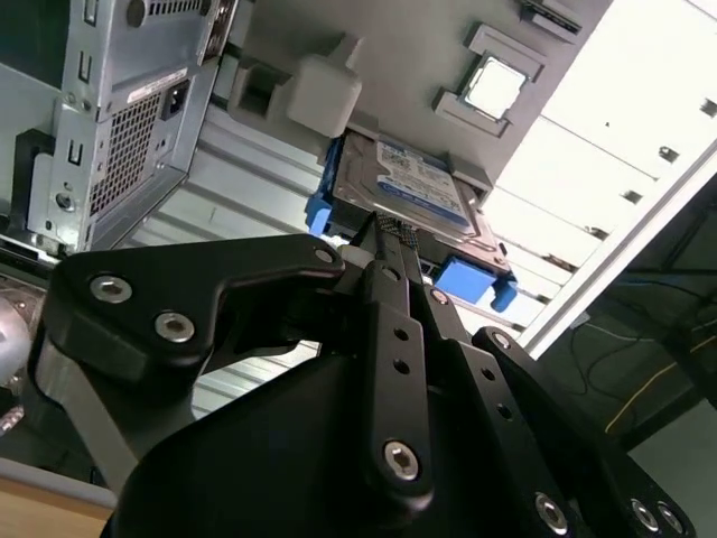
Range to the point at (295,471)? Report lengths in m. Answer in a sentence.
The estimated depth of the point at (295,471) from the camera is 0.063 m.

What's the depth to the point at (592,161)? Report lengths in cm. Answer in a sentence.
From the lens, the point at (592,161) is about 35.8 cm away.

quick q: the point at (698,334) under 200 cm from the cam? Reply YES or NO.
YES

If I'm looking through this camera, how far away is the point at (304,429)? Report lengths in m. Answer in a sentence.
The depth of the point at (304,429) is 0.070 m.

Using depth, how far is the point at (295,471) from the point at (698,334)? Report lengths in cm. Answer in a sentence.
distance from the point at (295,471) to the point at (698,334) is roughly 179.1 cm

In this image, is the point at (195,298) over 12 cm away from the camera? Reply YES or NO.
NO

